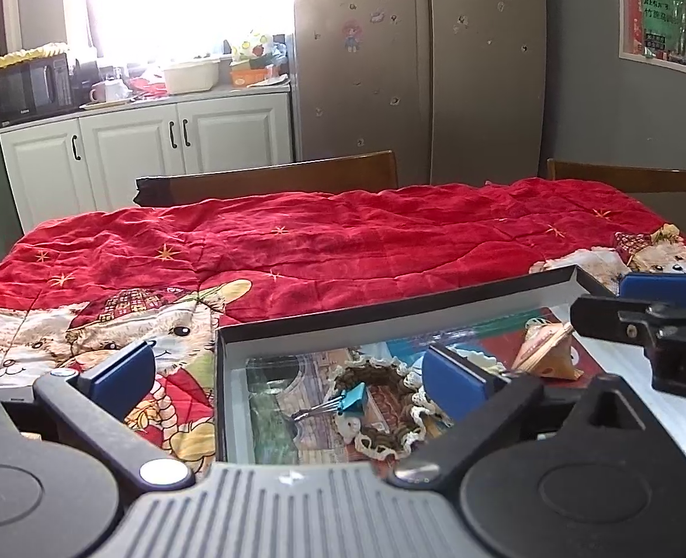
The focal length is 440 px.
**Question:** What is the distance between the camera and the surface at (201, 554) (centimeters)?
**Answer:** Approximately 4.4 centimeters.

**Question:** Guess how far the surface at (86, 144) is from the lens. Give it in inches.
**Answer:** Approximately 60.7 inches.

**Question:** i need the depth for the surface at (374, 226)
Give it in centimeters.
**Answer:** Approximately 51.5 centimeters.

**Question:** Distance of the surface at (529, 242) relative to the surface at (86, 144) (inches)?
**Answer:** Approximately 69.1 inches.

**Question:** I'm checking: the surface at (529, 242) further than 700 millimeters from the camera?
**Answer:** Nope.

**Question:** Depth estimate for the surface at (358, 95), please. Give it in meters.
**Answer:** Approximately 1.302 meters.

